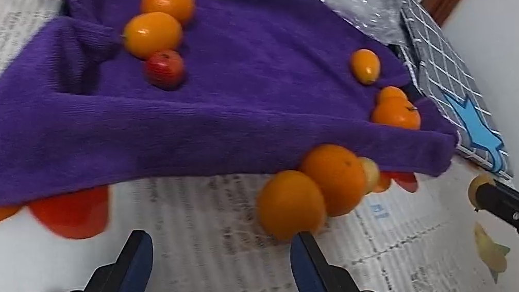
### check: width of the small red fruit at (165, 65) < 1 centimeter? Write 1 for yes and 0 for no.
0

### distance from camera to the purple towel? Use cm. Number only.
11.3

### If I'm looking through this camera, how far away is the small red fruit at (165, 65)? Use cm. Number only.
17.2

